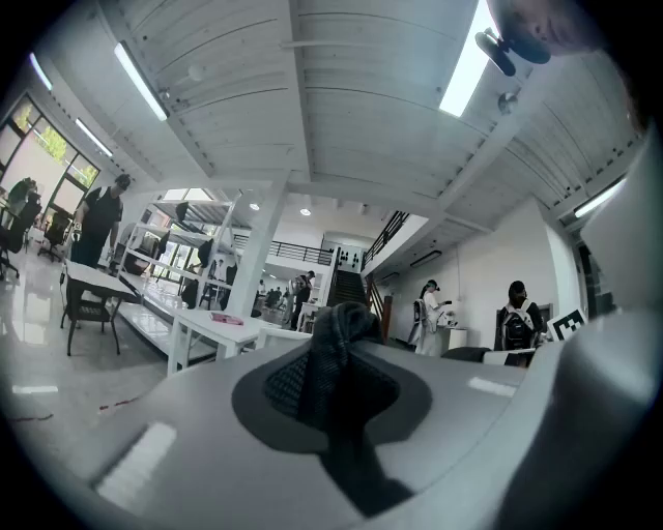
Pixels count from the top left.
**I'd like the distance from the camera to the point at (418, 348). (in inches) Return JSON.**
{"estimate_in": 98.4}

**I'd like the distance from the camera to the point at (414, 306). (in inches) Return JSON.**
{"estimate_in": 110.2}

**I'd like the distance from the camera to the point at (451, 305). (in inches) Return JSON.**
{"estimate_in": 113.1}

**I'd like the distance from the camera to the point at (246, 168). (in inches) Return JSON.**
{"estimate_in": 87.2}

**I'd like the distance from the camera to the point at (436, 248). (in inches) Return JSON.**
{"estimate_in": 137.1}

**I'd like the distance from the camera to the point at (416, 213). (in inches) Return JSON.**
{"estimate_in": 87.0}

